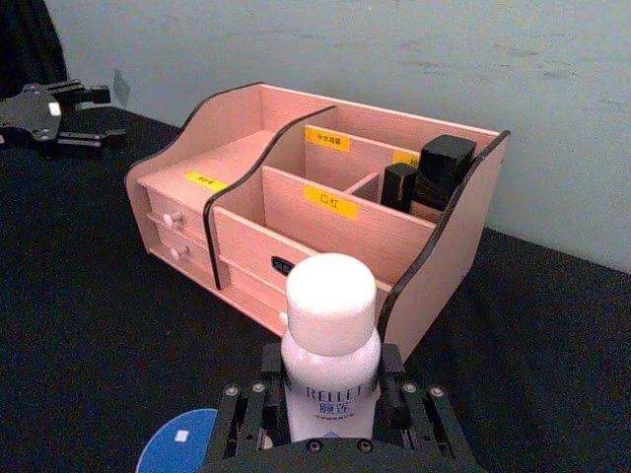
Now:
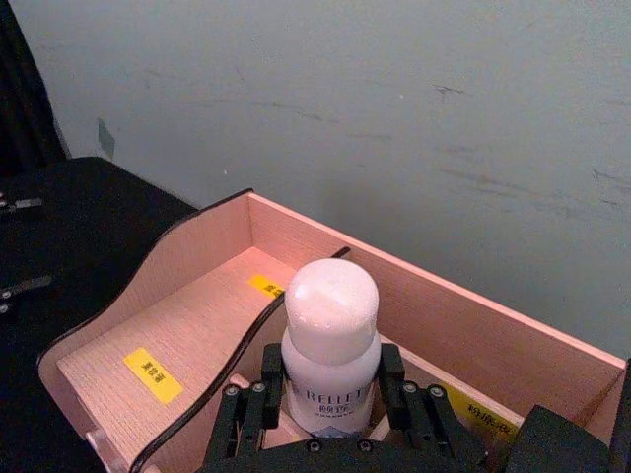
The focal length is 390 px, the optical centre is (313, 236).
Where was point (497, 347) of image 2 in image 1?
hidden
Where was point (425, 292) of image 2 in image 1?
[386, 123]
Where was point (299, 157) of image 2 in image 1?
[294, 72]
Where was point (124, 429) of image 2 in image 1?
[193, 200]
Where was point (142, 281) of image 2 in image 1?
[190, 133]
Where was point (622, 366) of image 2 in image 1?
[498, 134]
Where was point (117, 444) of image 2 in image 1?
[191, 205]
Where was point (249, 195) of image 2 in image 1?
[261, 85]
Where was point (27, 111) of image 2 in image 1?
[45, 67]
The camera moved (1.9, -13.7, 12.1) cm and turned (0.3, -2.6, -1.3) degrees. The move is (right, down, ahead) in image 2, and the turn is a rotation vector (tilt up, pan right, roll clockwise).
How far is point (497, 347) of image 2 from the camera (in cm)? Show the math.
In image 1: hidden, so can't triangulate
Depth by eye ≈ 22.2 cm
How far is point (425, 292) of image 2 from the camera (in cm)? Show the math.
In image 1: (386, 123)
Lens distortion: small
Corrected for the turn = (386, 123) rotated by (-0.3, 2.6, 1.3) degrees = (407, 126)
Parallax in y = 126 - 292 = -166 px
Pixels from centre = 126 - 236 = -110 px
Depth = (focal length · move down - pixels from centre · move ahead) / parallax = (390 · (-13.7) - (-110) · 12.1) / (-166) = (-5343 - (-1331)) / (-166) = -4012 / (-166) = 24.2 cm
